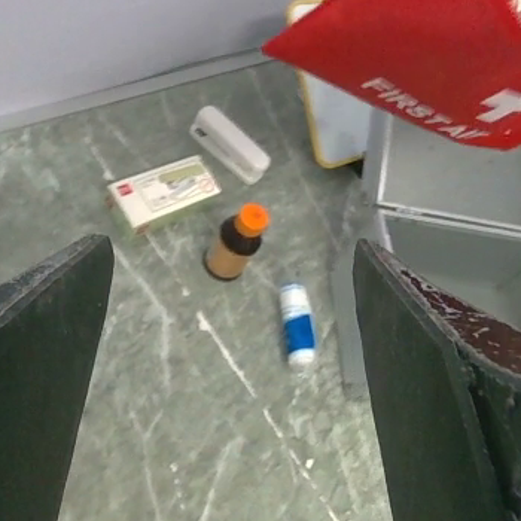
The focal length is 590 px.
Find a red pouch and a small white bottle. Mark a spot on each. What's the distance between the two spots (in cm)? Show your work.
Red pouch: at (420, 36), depth: about 22.8 cm
Small white bottle: at (293, 298), depth: about 60.4 cm
Difference across the image: about 17.9 cm
Depth difference = 60.4 - 22.8 = 37.6 cm
Distance = sqrt(difference across the image^2 + depth difference^2) = sqrt(17.9^2 + 37.6^2) = 41.6 cm
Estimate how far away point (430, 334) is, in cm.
9.2
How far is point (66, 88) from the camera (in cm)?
68.3
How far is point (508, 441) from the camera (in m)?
0.064
